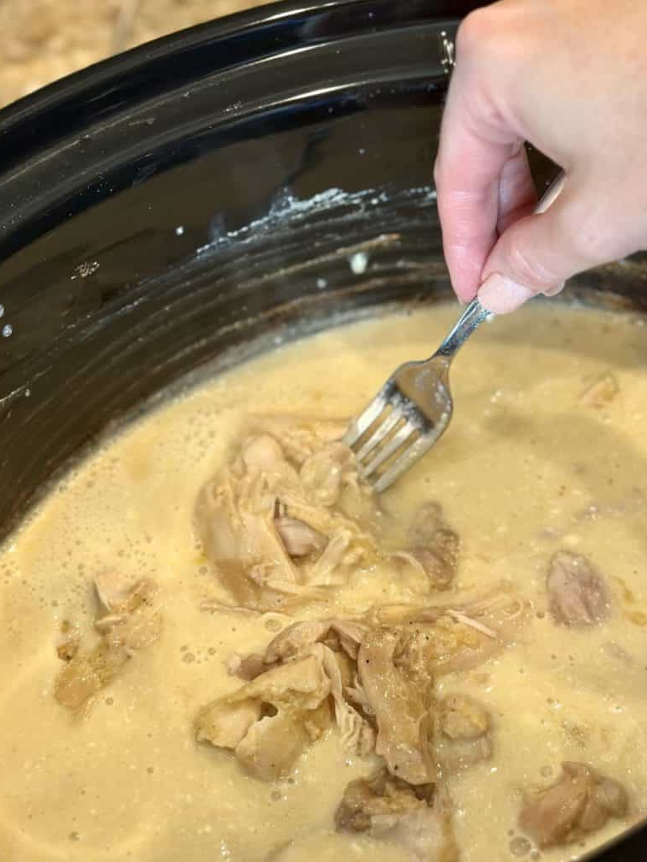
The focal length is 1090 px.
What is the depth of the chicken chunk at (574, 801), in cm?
34.3
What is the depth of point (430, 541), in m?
0.411
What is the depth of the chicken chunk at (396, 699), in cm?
35.1
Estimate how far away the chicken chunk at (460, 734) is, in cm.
35.8
